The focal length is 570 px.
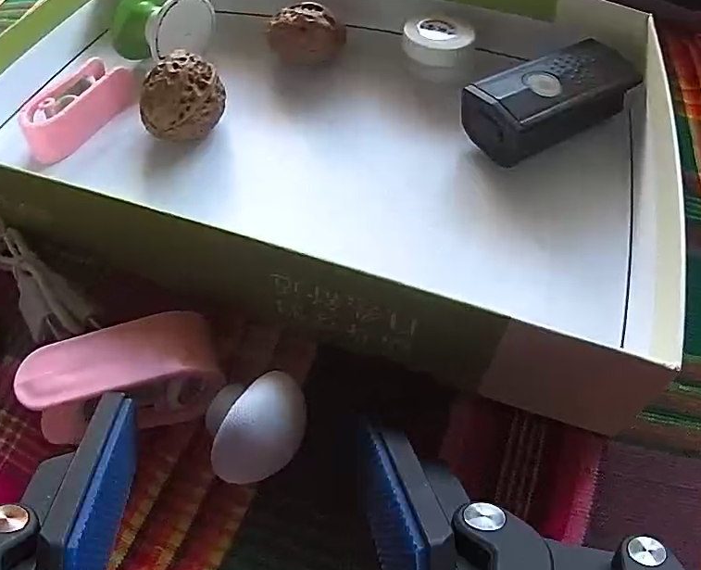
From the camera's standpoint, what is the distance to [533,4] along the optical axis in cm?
18.7

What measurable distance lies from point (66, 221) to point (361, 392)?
9.1cm

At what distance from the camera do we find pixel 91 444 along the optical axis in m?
0.091

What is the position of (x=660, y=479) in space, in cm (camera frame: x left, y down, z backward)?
(-7.9, 4.7, -12.0)

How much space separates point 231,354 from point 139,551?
0.055 meters

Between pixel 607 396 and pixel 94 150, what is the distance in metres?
0.179

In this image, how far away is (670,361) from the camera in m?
0.099

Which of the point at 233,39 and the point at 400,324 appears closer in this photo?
the point at 400,324

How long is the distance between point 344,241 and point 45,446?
0.321 ft

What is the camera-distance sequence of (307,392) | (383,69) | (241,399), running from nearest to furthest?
(241,399) → (307,392) → (383,69)

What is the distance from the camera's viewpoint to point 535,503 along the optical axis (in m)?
0.120

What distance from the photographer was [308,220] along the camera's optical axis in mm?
165

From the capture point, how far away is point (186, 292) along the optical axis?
146 mm

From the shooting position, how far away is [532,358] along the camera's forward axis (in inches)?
4.36

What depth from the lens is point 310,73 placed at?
0.675 ft

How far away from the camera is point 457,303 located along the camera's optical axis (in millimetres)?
106

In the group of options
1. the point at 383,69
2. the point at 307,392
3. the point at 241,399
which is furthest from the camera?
the point at 383,69

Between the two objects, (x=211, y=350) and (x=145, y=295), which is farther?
(x=145, y=295)

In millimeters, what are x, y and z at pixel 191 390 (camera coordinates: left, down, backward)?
(35, 24, -124)

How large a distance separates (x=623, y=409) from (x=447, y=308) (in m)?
0.049

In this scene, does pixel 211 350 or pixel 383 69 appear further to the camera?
pixel 383 69

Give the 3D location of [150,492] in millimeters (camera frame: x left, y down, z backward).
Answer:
(45, 49, -121)

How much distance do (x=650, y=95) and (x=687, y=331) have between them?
7.7 cm
